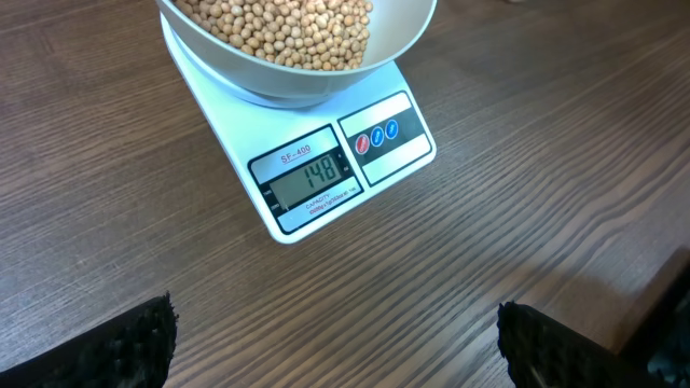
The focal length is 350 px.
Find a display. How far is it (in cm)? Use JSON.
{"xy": [317, 174], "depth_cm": 24.6}
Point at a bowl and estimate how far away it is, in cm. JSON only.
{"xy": [401, 16], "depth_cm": 22.3}
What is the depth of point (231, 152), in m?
0.226
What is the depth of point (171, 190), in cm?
22.9
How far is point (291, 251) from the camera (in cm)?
24.7
